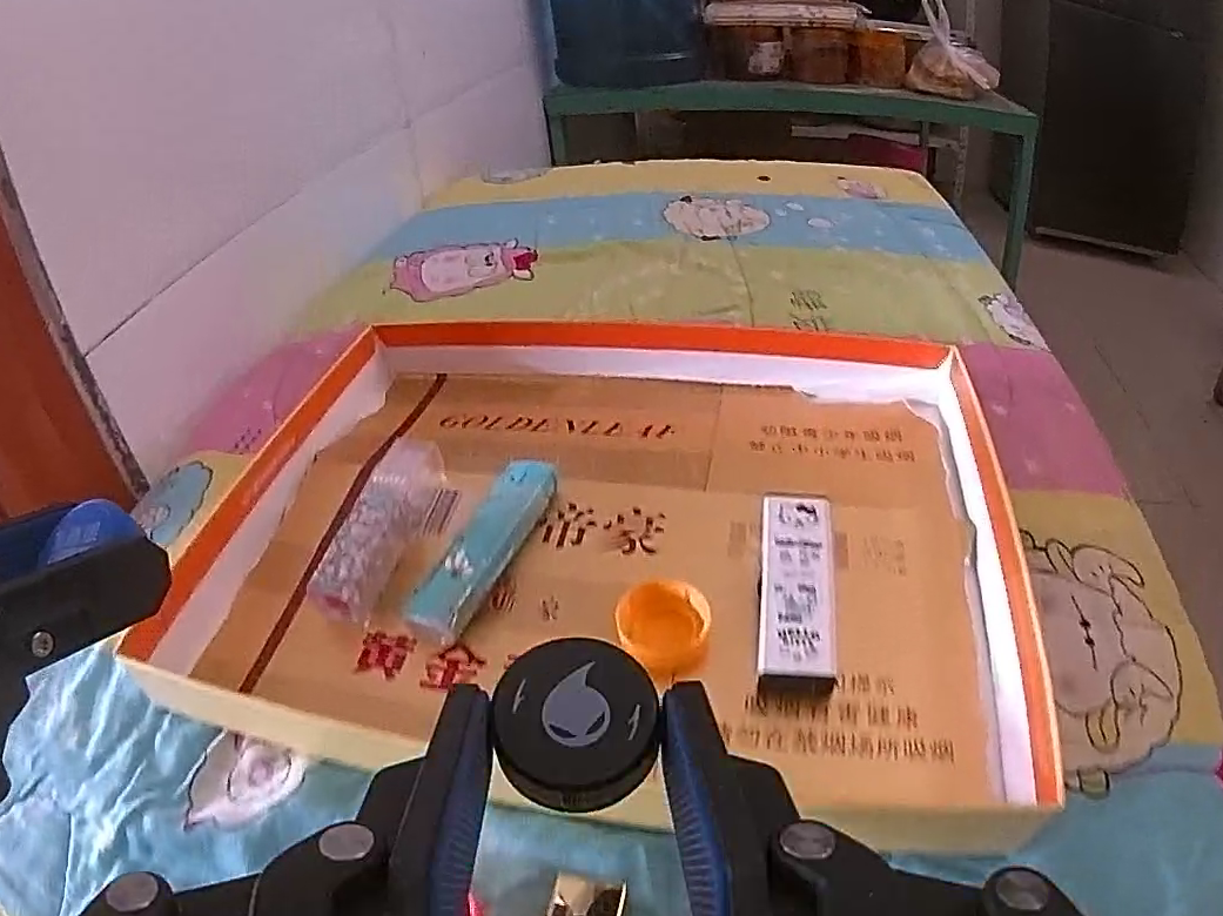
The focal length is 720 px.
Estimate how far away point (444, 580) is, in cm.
24.9
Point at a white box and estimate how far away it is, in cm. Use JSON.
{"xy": [797, 591], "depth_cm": 22.9}
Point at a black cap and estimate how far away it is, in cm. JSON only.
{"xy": [577, 732], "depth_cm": 11.6}
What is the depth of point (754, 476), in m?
0.289
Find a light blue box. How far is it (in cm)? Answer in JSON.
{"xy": [482, 566], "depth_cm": 25.2}
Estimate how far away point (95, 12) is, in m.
0.253
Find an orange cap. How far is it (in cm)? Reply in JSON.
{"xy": [665, 620], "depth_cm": 23.5}
